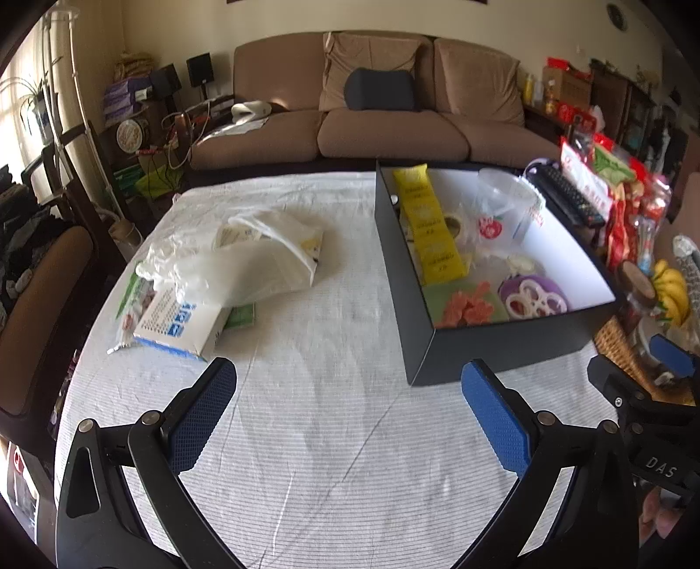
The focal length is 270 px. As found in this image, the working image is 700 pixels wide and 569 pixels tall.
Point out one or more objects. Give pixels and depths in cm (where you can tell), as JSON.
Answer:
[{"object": "small green packet", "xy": [240, 315], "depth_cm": 34.5}, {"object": "striped white tablecloth", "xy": [332, 437], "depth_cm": 24.2}, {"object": "crumpled translucent plastic bag", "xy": [245, 267], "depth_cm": 36.3}, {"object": "purple dish", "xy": [536, 298], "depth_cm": 32.8}, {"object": "clear plastic cup", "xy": [502, 205]}, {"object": "yellow snack pouch", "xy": [431, 228], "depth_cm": 40.1}]

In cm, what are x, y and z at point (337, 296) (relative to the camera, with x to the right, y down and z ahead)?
(-1.4, 2.0, 37.0)

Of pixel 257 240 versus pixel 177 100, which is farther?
pixel 177 100

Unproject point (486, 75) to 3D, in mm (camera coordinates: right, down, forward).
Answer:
(803, -1194, 1063)

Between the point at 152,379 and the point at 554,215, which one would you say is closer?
the point at 152,379

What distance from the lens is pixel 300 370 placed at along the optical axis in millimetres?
296

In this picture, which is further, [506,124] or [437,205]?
[506,124]

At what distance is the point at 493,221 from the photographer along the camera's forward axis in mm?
398

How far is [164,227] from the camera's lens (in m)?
0.51

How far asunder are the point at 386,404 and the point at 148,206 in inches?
62.95

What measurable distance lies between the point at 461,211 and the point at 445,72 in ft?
4.35

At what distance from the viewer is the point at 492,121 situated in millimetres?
1155

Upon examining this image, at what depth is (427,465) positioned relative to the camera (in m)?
0.22

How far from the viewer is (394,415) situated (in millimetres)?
257

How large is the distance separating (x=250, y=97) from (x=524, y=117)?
167.1cm

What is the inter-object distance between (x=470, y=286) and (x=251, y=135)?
1057 millimetres

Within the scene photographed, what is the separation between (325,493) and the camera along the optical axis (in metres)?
0.20

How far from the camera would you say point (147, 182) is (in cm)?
106.0
